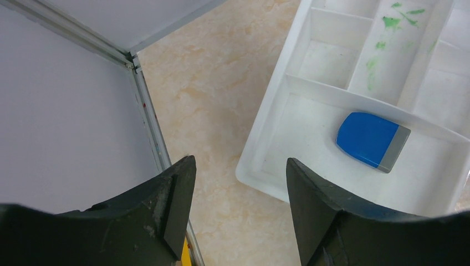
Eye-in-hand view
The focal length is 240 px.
- Coming at the eraser from the side nearest the gripper: is that from the left or right in the image?
= left
- If the picture stays fixed, which way must the frame move to put the eraser in the centre, left or right?
= right
